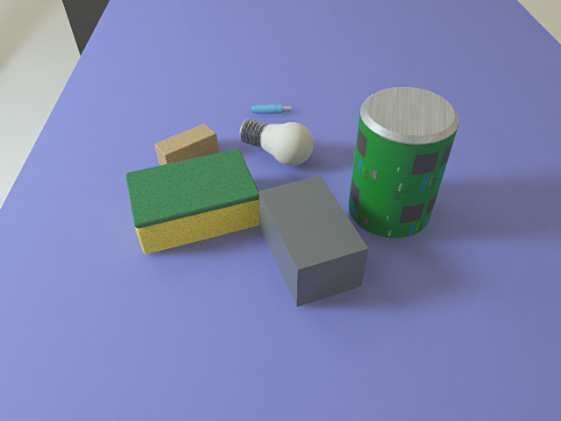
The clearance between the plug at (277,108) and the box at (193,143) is 6.9 cm.
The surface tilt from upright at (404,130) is 88 deg.
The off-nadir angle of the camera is 45 deg.
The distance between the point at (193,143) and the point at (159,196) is 9.4 cm.
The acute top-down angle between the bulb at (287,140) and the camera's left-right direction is 27 deg.
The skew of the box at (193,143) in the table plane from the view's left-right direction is 37 deg.
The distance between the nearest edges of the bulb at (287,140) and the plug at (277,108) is 5.0 cm.
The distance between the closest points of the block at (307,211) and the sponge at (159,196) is 0.4 cm.
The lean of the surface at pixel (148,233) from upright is 1 deg.
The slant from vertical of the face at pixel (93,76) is 90 deg.
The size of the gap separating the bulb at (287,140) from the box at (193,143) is 2.3 cm.
